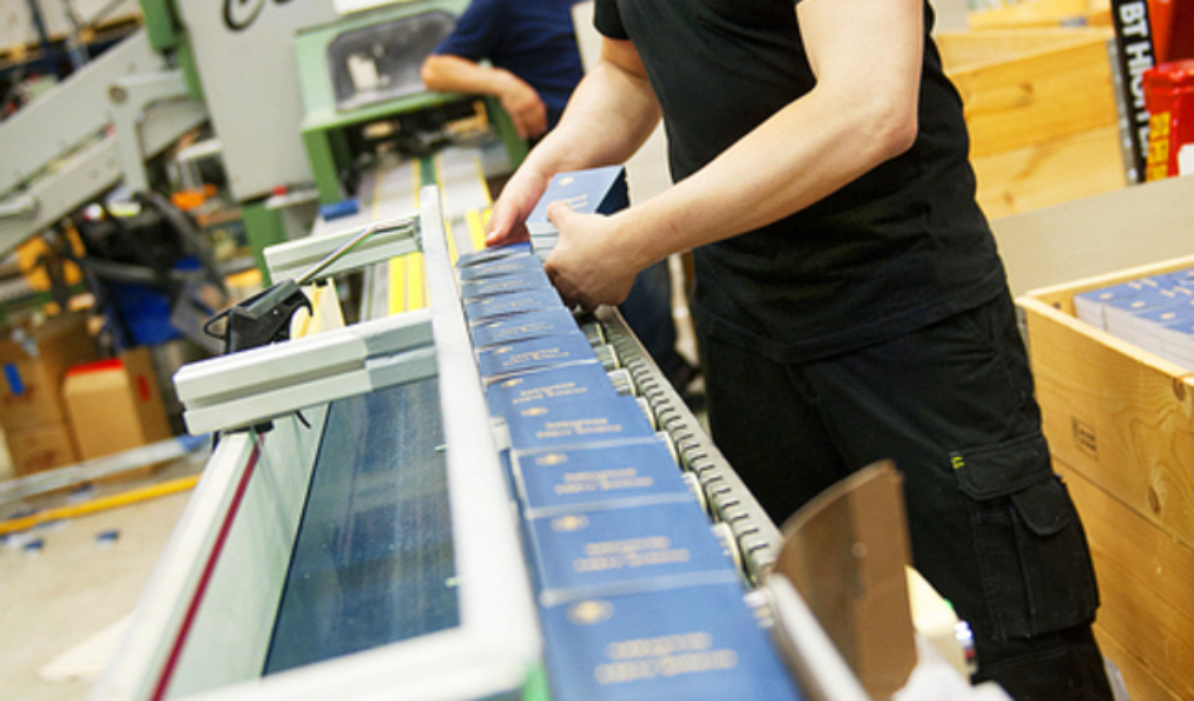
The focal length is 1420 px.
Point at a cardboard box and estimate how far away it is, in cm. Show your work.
Pixel: (115, 404)
Endpoints: (80, 458), (152, 360)
Size in the image = √((152 − 80)² + (458 − 360)²) = 122 px
Physical size ≈ 40.9 cm
Distance from the camera = focal length × physical size ÷ size in the image = 1420 × 40.9 ÷ 122 = 476.0 cm
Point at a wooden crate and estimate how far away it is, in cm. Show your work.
Pixel: (1038, 113)
Endpoints: (1001, 30), (1073, 198)
Size in the image = √((1073 − 1001)² + (198 − 30)²) = 183 px
Physical size ≈ 39.6 cm
Distance from the camera = focal length × physical size ÷ size in the image = 1420 × 39.6 ÷ 183 = 307.3 cm
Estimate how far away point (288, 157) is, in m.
3.870
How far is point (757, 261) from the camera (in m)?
2.095
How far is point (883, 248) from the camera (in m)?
1.995
